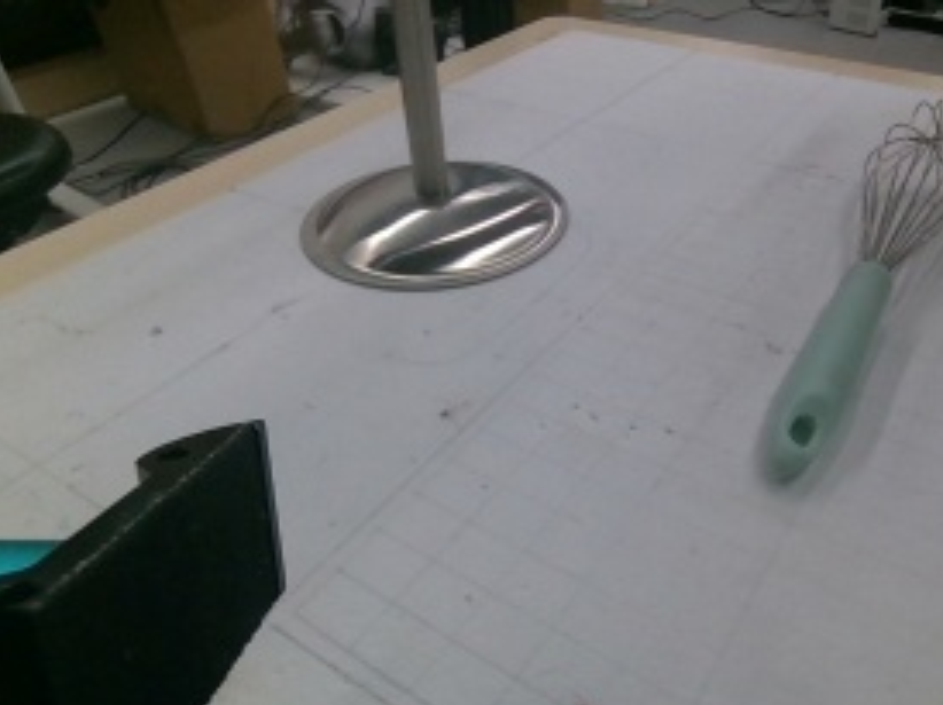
Input: Is the handle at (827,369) farther from the camera than the whisk? Answer farther if so, closer if not.
Output: closer
Input: The handle stays where it is. Does the whisk need to move up or down in the image to get there?
Output: down
Input: Would the handle need to be nudged right or left to be horizontally centred in the image?
Output: left
Input: If the fingers spread to 0.45 inches, is the handle too wide for them? Yes or no?
Output: yes
Input: For the whisk to end up horizontally centred in the image, which way sideways does it need to move?
Output: left
